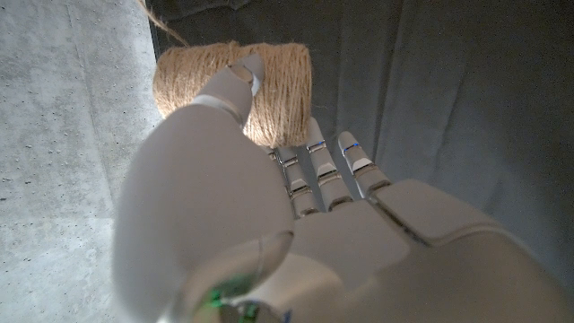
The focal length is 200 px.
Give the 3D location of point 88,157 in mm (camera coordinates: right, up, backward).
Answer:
(-666, 29, -683)

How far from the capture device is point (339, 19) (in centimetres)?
39.0

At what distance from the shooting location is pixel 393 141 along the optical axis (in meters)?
0.39

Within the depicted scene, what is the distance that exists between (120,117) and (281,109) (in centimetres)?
88.1

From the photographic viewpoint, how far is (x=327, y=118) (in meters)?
0.45

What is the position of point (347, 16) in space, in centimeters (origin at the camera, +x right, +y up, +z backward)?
(12.4, 26.4, -38.2)

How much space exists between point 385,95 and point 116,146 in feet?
2.97

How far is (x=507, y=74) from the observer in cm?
29.7

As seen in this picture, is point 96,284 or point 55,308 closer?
point 55,308

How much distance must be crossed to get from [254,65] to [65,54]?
833mm

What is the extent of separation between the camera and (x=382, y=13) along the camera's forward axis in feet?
1.16

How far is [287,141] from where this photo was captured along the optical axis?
0.428 feet

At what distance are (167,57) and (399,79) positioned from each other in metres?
0.38

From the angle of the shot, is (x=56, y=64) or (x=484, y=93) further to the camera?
(x=56, y=64)

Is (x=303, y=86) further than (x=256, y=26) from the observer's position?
No

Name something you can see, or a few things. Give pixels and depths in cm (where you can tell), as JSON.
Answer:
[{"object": "tan spool", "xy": [194, 76], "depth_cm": 12.3}, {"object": "loose strand", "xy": [161, 23]}]

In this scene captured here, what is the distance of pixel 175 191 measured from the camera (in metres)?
0.04

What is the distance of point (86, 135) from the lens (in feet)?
2.19
